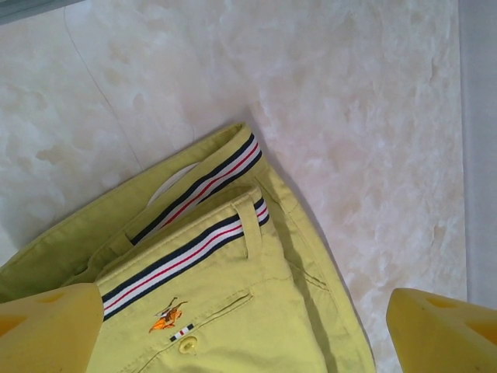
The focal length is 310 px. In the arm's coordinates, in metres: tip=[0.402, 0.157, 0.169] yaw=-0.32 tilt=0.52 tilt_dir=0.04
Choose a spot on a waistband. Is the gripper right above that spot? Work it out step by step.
Waistband: at (194, 249)
Spot straight below the gripper: (149, 188)
Gap right in the image ≈ 0.016 m
Gap up in the image ≈ -0.029 m
Image right, in the arm's axes = (cos(yaw), sin(yaw)) = (cos(-0.32), sin(-0.32)) = (0.949, -0.315)
Image up, in the arm's axes = (-sin(yaw), cos(yaw)) = (0.315, 0.949)
Move = gap right × image right + gap up × image up = 0.016 × (0.949, -0.315) + (-0.029) × (0.315, 0.949) = (0.006, -0.033) m
Goal = tip + move = (0.402, 0.157) + (0.006, -0.033) = (0.408, 0.124) m
Distance to move = √(0.006² + (-0.033)²) = 0.034 m
Lined up (within 0.02 m)? 0.034 ≥ 0.02, so no
